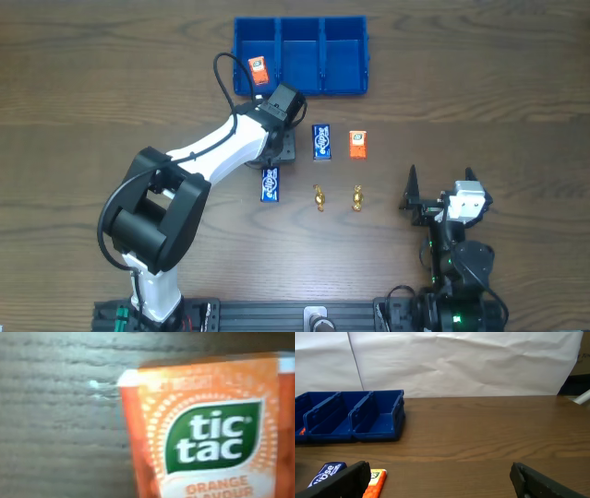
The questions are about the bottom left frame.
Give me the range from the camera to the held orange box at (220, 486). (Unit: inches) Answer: The camera is 2.9 inches from the held orange box at (220, 486).
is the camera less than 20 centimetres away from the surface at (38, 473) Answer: yes
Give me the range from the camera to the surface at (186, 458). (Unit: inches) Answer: About 2.9 inches from the camera.
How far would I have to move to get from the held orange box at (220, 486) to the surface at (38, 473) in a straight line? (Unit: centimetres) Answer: I get 4.8 centimetres.
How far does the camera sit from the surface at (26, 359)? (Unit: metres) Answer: 0.088 metres, roughly.
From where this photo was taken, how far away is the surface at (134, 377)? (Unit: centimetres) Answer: Roughly 7.3 centimetres.
